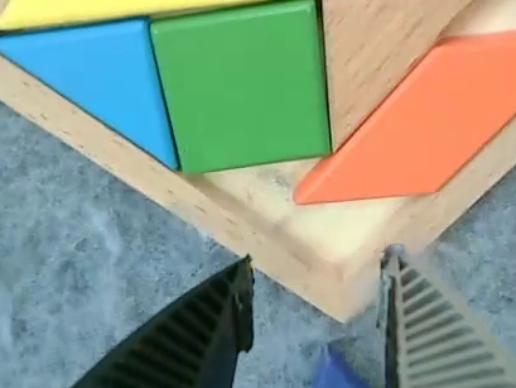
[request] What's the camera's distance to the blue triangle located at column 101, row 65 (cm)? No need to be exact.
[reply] 12
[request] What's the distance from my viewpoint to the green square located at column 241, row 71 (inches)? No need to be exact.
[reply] 5
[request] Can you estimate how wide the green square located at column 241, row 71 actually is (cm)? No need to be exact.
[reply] 4
